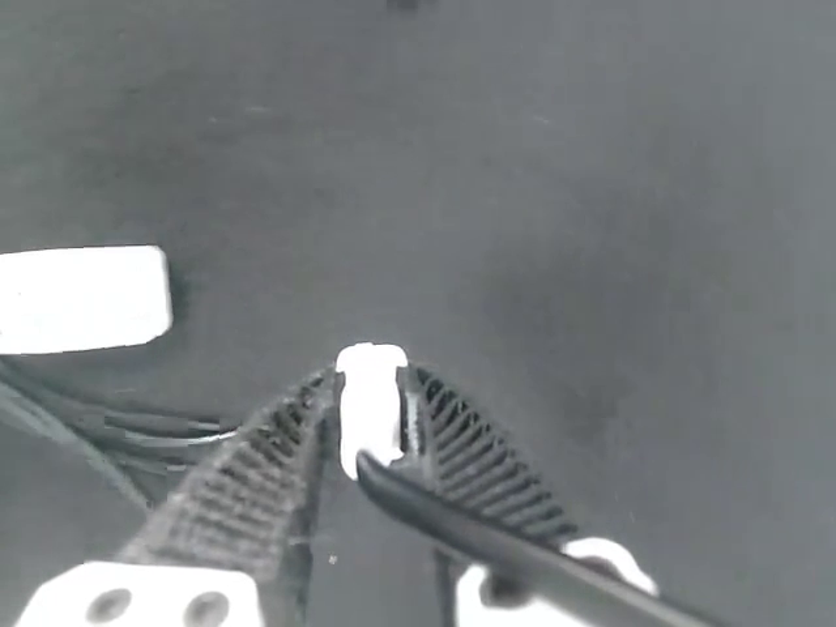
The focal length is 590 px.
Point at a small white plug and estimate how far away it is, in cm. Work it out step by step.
Position in the image: (369, 418)
Edges: (340, 411), (401, 411)
Apparent size = 401 − 340 = 61 px
Physical size ≈ 1.2 cm
Depth = focal length × physical size / apparent size = 590 × 1.2 / 61 = 11.6 cm
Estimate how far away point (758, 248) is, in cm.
24.8
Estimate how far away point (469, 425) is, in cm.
10.8
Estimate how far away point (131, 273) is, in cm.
18.6
